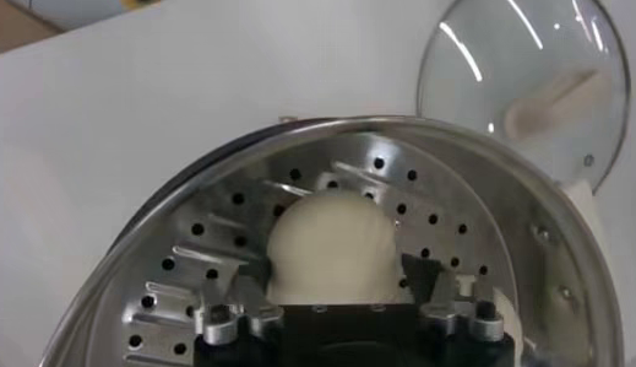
Q1. Measure the surface at (104, 128) to the surface at (430, 65), straight line. I need it in centimeters. Reply in plain English.
A1. Best guess: 31.9 cm.

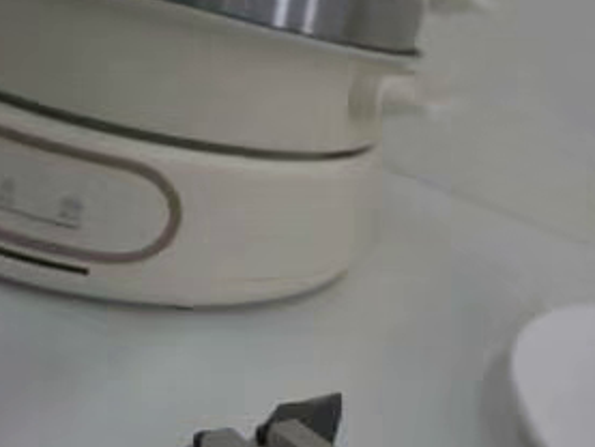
Q2. Measure the surface at (99, 33) to the surface at (495, 381), straight line. I need it in centimeters. Reply in plain English.
A2. Best guess: 25.9 cm.

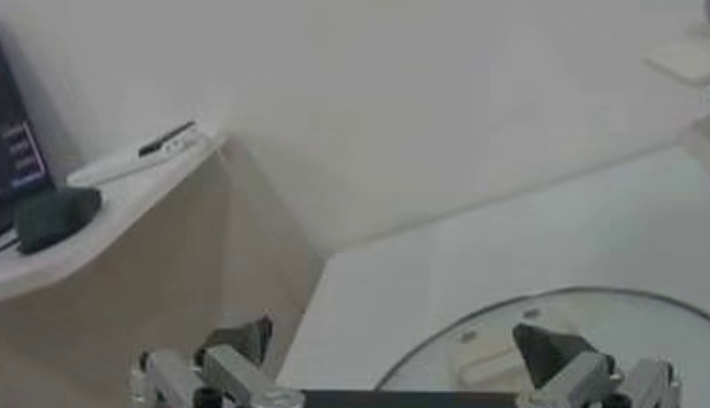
Q3. Measure the surface at (189, 314) to the surface at (17, 157), straight line. I need it in centimeters. Reply in plain English.
A3. Best guess: 31.8 cm.

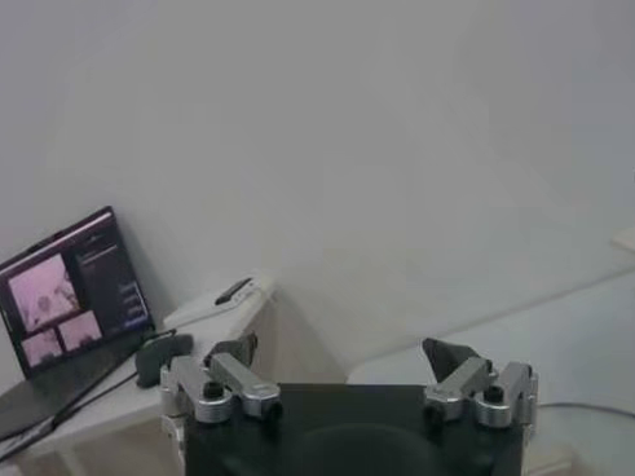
Q4. Measure the surface at (360, 308) to the surface at (477, 153), straight line. I need it in centimeters. Reply in plain English.
A4. Best guess: 32.3 cm.

